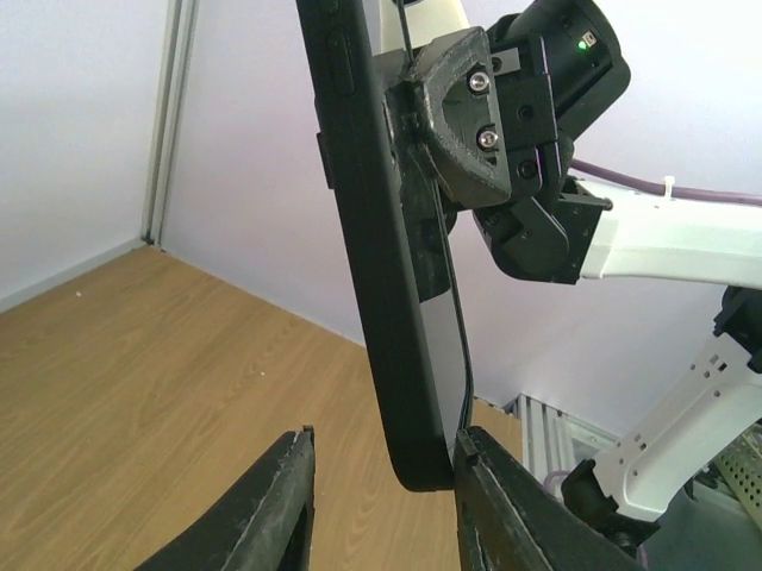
Lateral shift needed to align the end effector with the phone?
Right: 0.002 m.
Teleop check — nudging the hand 0.02 m forward, would it still be short of the phone?
[A] Yes
[B] No
B
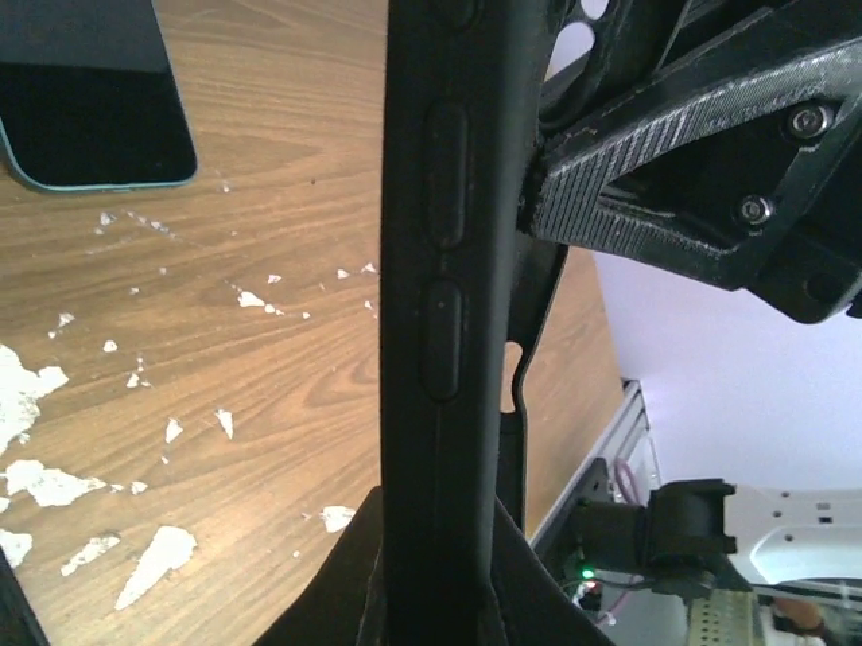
Lateral shift needed to align the end effector with the phone?
[A] right: 0.130 m
[B] left: 0.130 m
B
Teleop check — nudging the hand 0.09 m forward, would it still be short of the phone?
[A] No
[B] Yes
B
